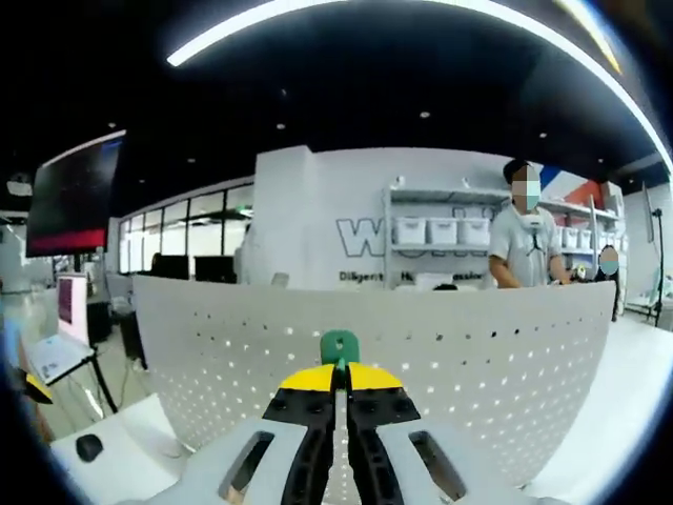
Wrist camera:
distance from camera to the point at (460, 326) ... 16 cm
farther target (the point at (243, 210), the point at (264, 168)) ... The point at (243, 210)
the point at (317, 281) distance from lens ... 277 cm
